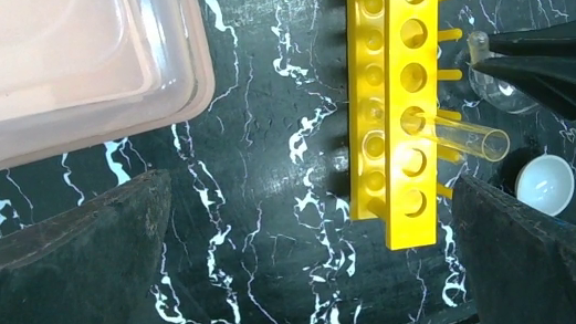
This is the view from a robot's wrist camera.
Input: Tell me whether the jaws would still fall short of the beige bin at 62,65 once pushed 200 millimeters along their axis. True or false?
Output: False.
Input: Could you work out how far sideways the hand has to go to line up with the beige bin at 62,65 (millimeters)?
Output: Left: 183 millimeters.
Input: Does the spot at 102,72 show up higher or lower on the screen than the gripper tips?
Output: Higher.
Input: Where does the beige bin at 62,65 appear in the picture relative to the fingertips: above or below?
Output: Above.
